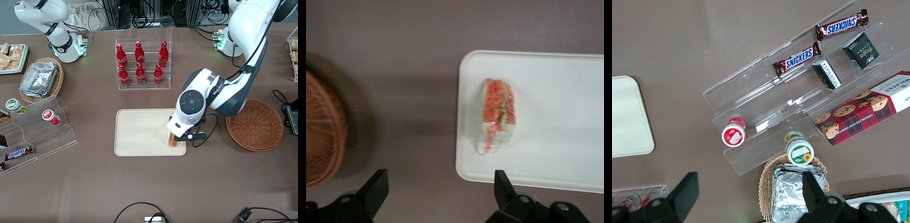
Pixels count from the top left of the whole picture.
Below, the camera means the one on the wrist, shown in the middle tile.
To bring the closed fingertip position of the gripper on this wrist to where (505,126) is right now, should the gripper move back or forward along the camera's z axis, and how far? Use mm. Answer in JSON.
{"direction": "forward", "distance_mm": 93}

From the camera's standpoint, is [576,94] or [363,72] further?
[363,72]

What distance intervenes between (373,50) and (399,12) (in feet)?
0.276

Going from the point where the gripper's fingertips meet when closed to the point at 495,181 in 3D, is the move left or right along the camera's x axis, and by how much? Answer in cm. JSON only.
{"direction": "right", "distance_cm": 4.3}

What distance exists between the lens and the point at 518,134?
35.8 centimetres

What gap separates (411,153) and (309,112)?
224 mm

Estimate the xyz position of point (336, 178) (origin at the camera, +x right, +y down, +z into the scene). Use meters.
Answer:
(-0.292, 0.157, 0.438)

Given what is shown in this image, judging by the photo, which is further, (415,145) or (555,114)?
(415,145)

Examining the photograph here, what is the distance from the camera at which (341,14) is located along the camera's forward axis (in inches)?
12.76

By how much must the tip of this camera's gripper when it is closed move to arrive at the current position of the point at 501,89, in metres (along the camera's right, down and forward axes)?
(0.085, -0.092, 0.130)

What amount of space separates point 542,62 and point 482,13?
0.132 metres

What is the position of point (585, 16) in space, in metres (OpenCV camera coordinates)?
(0.206, -0.156, 0.288)

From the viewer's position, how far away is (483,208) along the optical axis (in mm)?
422

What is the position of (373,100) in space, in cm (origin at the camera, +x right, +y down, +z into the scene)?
(-16.9, -2.8, 36.7)

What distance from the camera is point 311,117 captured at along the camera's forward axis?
375 mm

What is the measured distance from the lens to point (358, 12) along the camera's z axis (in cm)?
32.0

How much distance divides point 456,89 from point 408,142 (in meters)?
0.155

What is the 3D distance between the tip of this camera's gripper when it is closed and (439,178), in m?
0.265

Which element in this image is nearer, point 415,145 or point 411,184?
point 415,145

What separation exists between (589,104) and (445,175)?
0.321m

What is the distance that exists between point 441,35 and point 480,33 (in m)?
0.069

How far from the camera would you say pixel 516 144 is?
1.195 feet

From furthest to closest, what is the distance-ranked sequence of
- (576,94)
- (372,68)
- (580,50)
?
(372,68), (576,94), (580,50)

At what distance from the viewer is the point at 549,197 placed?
393 millimetres

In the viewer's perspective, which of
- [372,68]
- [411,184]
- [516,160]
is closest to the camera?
[372,68]

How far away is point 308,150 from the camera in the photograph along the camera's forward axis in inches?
15.89

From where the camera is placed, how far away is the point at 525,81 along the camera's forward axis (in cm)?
32.6
